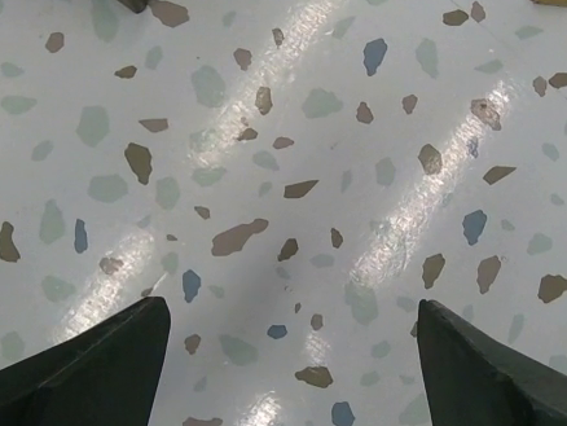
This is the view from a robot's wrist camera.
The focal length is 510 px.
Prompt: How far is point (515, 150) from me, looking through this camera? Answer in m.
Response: I'd estimate 0.261 m.

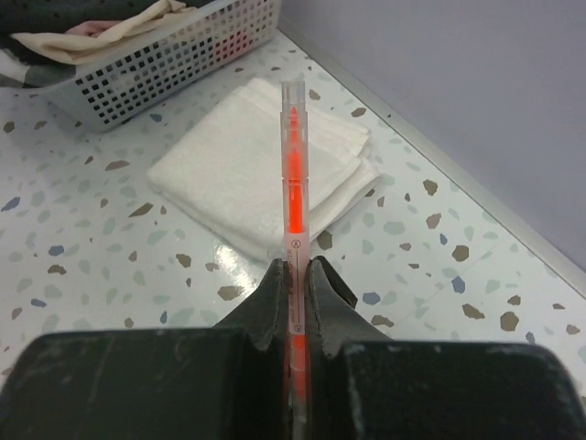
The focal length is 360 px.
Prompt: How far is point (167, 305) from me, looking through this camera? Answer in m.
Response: I'd estimate 0.329 m.

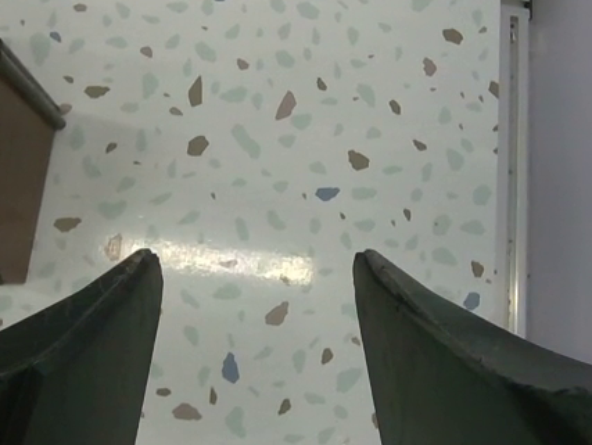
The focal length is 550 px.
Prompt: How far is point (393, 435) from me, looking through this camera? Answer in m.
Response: I'd estimate 0.109 m.

